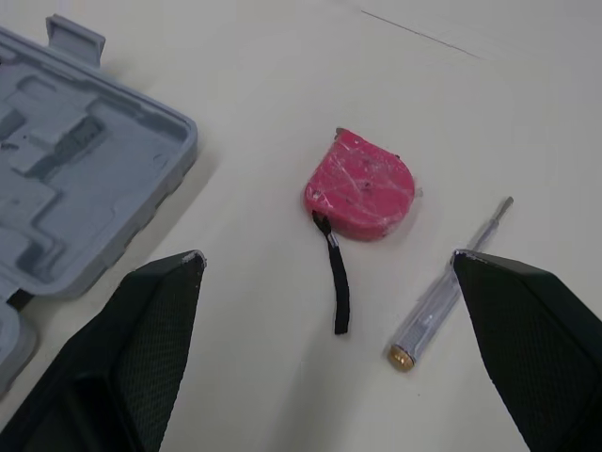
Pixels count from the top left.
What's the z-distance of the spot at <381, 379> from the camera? Around 16.7 centimetres
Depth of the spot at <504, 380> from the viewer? Around 7.8 centimetres
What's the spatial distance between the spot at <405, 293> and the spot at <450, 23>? Around 23.7 centimetres
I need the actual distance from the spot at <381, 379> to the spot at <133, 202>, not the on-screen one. Around 14.5 centimetres
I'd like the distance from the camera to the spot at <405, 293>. Around 18.6 centimetres
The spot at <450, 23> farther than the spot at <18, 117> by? Around 8.9 centimetres
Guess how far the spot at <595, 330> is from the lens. Around 6.1 centimetres
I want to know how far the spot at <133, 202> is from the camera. Around 18.0 centimetres
